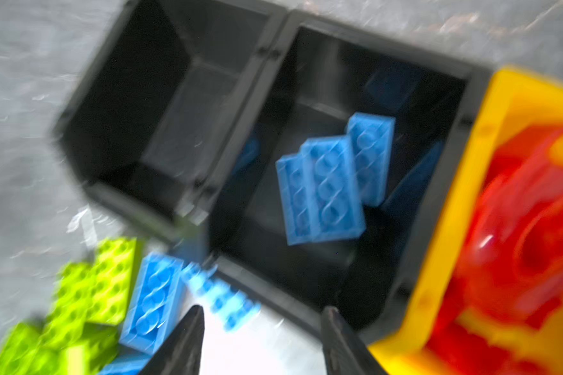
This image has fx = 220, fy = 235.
Q1. Looking through the wrist camera, on which side of the gripper would you not find the blue brick at [369, 129]: right or left?
A1. Left.

Q2. If you pull the blue brick at [369, 129] toward the centre of the photo, on which side of it are you, left or right?
A2. Left.

Q3. For a loop over y counting down from height-1 in top-left-origin pixel coordinates, which is reached first, the lime green lego at [115, 269] or the green brick at [12, 361]?
A3. The green brick.

Q4. In normalised coordinates running from -1 at the right edge to +1 at the left edge, is the yellow bin at [515, 92]'s horizontal coordinate negative or positive?
A4. Negative.

Q5. Cutting the photo along a vertical line between the lime green lego at [115, 269] and the green brick at [12, 361], which half, right or left, would the green brick at [12, 361] end up in?
A5. Left.

Q6. Which of the lime green lego at [115, 269] or the green brick at [12, 361] sits with a smaller gap to the image's lower border?
A6. The green brick.

